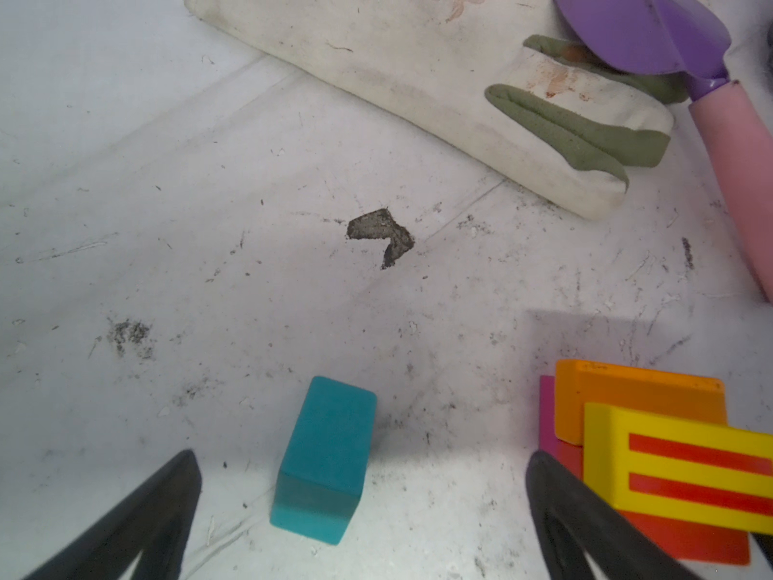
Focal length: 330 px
[request] How much is the width of the teal block seen at <325, 459> (cm)? No need to be exact.
[reply] 3 centimeters
[request] The counter seen at <162, 252> and the teal block seen at <325, 459>: which is further from the camera?
[reply] the counter
[request] Depth reading at the tower seen at <653, 452> (cm)? No need to be exact.
[reply] 10 centimeters
